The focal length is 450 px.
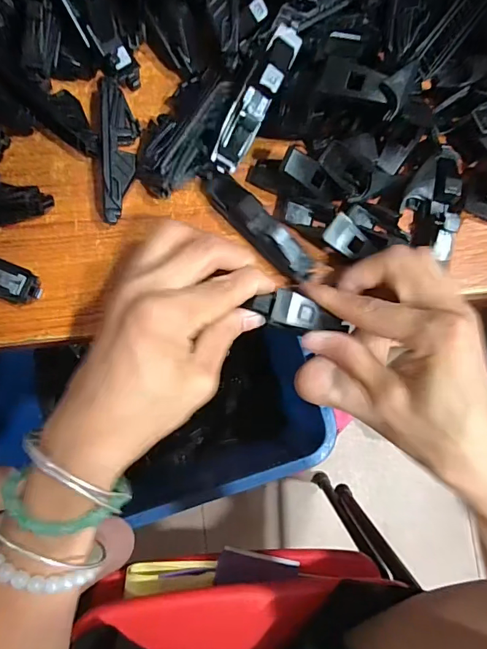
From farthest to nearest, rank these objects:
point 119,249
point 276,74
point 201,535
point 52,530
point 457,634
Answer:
point 201,535, point 457,634, point 119,249, point 276,74, point 52,530

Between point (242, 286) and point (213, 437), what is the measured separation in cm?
52.4

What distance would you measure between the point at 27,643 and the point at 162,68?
1.023 ft

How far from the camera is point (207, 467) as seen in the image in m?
0.697

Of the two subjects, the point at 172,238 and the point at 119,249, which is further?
the point at 119,249

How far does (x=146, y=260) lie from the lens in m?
0.212

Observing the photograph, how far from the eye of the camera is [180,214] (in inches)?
10.04

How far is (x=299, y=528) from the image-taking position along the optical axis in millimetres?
815

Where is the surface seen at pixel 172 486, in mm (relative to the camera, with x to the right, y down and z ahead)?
(-109, 249, 690)

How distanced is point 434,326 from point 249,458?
1.765 ft

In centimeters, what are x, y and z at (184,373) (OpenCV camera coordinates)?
(-2.6, 2.2, 20.0)

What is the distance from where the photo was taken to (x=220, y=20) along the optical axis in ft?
0.776

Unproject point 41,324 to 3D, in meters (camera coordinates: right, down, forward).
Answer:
(-0.109, 0.000, 0.241)

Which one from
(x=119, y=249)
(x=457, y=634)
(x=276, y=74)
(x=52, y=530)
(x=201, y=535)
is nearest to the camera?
(x=52, y=530)

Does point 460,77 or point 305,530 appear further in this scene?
point 305,530

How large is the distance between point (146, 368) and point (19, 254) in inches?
4.45

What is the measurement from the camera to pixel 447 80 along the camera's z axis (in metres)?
0.266

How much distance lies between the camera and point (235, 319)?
230mm

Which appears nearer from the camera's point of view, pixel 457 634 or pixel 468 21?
pixel 468 21

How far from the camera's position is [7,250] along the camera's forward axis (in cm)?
24.4

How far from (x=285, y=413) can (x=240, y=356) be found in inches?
4.42

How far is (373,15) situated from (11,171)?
0.221 metres

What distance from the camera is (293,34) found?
0.758 ft
